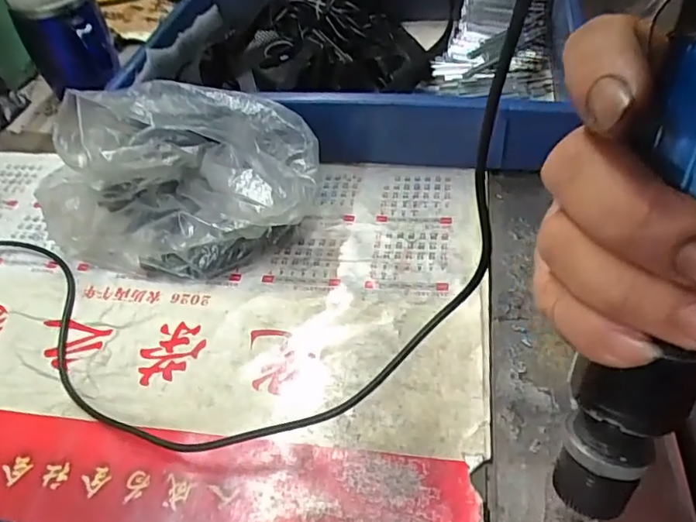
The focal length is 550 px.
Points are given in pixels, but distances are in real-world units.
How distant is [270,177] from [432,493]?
25.4cm

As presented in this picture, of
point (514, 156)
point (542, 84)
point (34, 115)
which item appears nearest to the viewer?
point (514, 156)

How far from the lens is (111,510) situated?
33.0 cm

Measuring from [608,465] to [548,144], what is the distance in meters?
0.327

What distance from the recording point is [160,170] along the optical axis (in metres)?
0.458

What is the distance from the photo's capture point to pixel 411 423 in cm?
34.6

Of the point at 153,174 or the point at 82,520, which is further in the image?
the point at 153,174

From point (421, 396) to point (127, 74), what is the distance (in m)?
0.401

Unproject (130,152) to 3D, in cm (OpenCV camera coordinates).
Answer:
(-17.5, -8.7, 44.7)

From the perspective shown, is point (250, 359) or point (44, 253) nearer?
point (250, 359)

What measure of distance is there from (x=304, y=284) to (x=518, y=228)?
17.7cm

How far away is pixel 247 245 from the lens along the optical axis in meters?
0.434

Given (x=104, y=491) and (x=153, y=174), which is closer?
(x=104, y=491)

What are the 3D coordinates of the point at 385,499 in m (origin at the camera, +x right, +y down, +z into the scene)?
(0.022, 0.137, 0.317)

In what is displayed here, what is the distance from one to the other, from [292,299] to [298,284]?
0.014 meters

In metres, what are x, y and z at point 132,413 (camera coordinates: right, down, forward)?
(-0.144, 0.102, 0.371)

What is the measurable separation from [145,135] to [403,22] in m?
0.348

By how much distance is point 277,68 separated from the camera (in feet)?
1.916

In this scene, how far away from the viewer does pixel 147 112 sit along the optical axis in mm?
445

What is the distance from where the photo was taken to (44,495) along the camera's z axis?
13.36 inches

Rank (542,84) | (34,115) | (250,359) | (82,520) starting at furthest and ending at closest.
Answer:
1. (34,115)
2. (542,84)
3. (250,359)
4. (82,520)

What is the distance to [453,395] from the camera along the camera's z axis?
35.6 cm

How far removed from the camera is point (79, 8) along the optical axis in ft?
1.873
